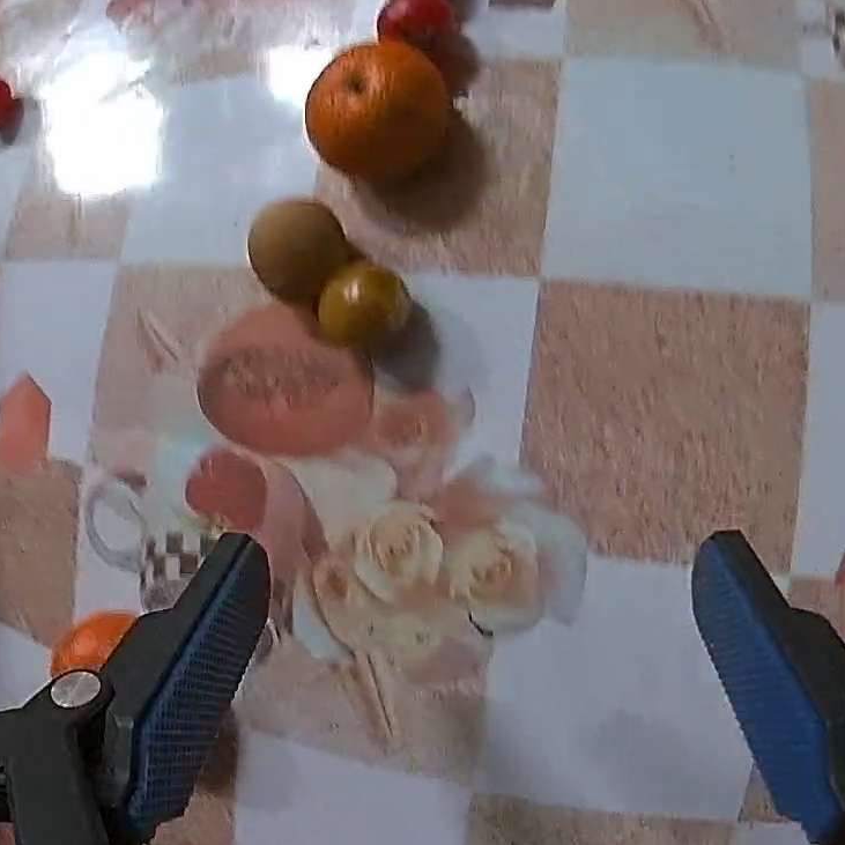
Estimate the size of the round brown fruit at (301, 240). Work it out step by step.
Actual size ~ 2.4 cm
Edge pixels: (264, 285), (329, 208)
Size in pixels = sqrt((329 - 264)**2 + (285 - 208)**2) = 101 px
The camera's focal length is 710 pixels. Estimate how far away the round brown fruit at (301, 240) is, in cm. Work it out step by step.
Distance = focal length * actual size / size in pixels = 710 * 2.4 / 101 = 16.9 cm
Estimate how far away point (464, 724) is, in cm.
15.5
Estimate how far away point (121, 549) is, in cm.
18.4
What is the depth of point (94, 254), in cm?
20.4
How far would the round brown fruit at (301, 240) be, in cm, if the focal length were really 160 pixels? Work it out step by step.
Distance = focal length * actual size / size in pixels = 160 * 2.4 / 101 = 3.8 cm
